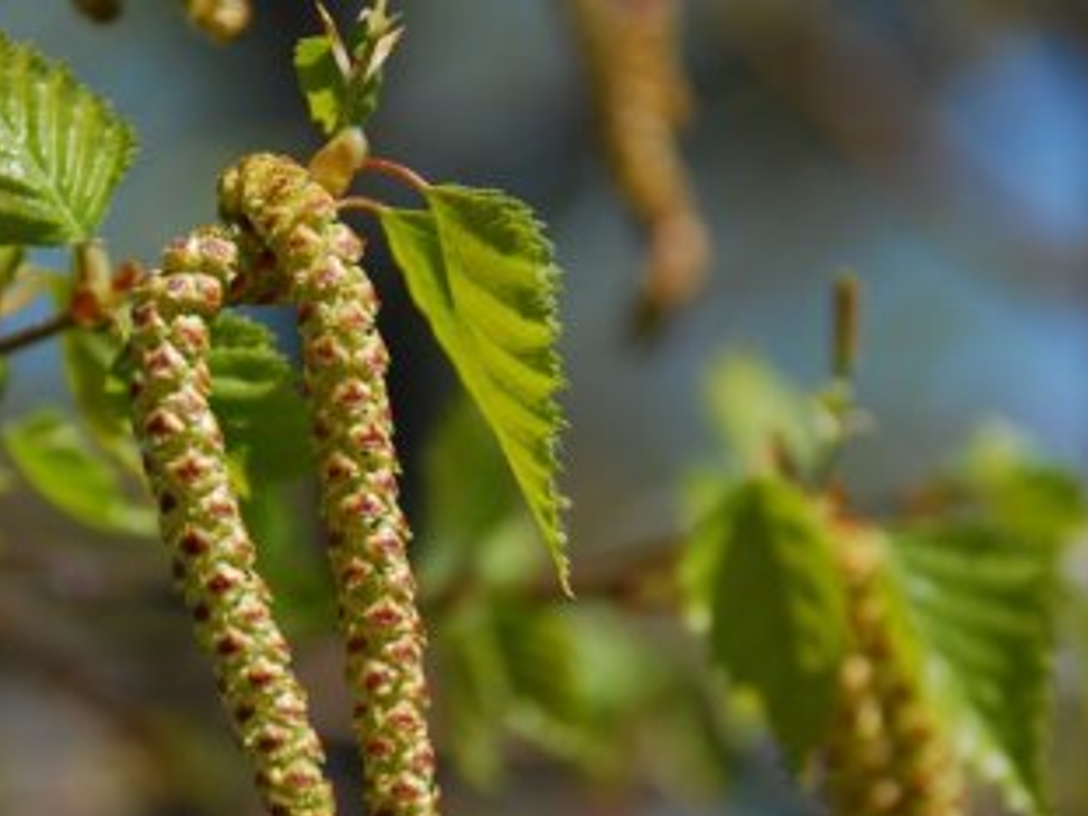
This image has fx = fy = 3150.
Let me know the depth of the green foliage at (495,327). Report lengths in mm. 235 mm.
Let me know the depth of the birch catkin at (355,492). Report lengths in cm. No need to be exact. 22 cm.
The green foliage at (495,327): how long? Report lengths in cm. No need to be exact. 3 cm.
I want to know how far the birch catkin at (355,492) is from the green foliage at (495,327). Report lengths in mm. 21 mm.
